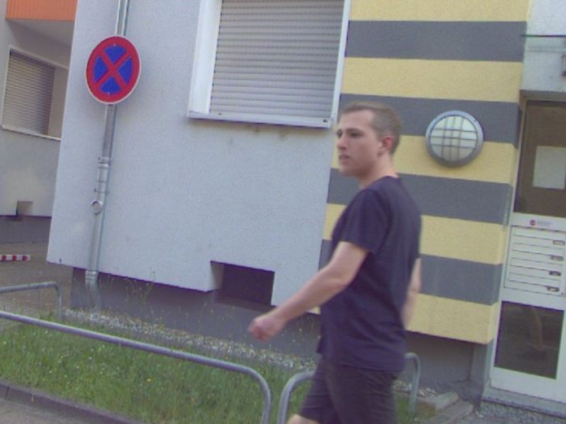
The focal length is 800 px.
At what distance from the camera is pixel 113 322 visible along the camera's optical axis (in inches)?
276

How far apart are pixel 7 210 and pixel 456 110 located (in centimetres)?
929

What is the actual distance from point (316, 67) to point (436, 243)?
4024 mm

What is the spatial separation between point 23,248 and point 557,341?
9.49 meters

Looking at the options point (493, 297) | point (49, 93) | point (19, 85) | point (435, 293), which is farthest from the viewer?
point (49, 93)

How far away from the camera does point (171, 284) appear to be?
690cm

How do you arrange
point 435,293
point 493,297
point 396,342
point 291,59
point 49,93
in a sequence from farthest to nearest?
point 49,93 → point 291,59 → point 493,297 → point 435,293 → point 396,342

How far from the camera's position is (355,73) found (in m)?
6.49

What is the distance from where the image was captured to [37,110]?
14.4m

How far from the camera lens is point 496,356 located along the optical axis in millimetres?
6501

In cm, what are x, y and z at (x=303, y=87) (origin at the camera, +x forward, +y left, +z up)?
(691, -15, 101)

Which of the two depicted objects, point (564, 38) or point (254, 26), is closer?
point (564, 38)

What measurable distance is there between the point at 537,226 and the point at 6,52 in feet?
30.5

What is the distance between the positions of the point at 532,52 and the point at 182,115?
2.70 metres

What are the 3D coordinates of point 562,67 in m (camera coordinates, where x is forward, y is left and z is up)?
(6.08, -1.88, 0.97)

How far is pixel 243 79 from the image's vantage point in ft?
23.3

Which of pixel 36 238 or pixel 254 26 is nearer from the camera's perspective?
pixel 254 26

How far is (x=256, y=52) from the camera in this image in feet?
23.1

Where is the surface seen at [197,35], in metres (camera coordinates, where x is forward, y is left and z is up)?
(6.88, 0.74, 1.46)

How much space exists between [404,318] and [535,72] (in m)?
3.71

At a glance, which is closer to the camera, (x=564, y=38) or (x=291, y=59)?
(x=564, y=38)

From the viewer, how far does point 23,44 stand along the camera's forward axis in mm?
13159

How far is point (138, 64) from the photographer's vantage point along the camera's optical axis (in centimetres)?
686
